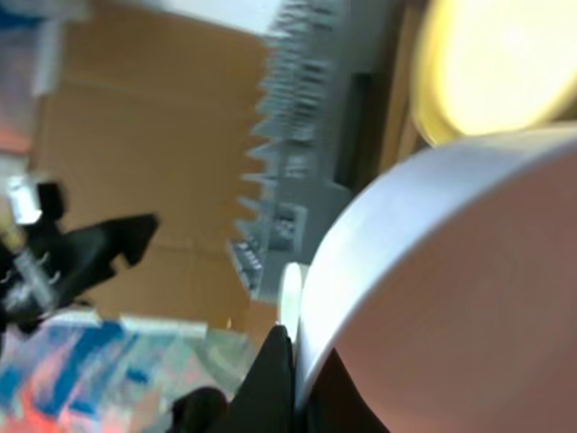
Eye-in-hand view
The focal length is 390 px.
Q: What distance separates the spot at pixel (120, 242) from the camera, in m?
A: 0.46 m
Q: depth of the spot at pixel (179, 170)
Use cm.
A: 102 cm
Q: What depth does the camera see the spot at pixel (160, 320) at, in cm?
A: 104 cm
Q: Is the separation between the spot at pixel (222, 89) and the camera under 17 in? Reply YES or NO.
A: NO
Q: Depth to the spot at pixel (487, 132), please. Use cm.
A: 27 cm
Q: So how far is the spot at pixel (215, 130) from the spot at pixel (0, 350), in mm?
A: 716 mm
